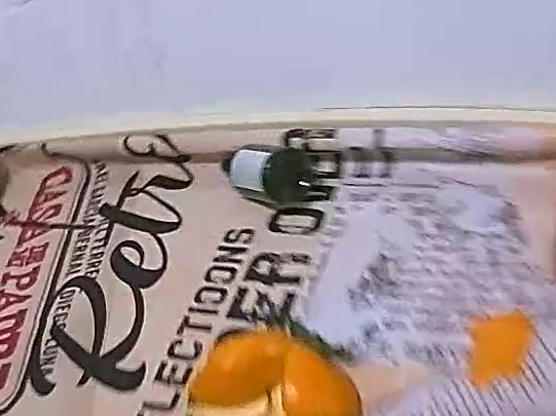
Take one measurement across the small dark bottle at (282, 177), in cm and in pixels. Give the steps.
Actual size ≈ 6.0 cm
Endpoints: (229, 177), (313, 177)
Size in pixels = 313 − 229 = 84 px
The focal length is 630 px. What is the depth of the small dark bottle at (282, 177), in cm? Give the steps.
Distance = focal length × actual size / size in pixels = 630 × 6.0 / 84 = 45.0 cm
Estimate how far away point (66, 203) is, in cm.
52.5
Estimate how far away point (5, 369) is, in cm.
40.6
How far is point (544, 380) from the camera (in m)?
0.321
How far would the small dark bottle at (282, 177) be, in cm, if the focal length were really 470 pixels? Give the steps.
Distance = focal length × actual size / size in pixels = 470 × 6.0 / 84 = 33.6 cm
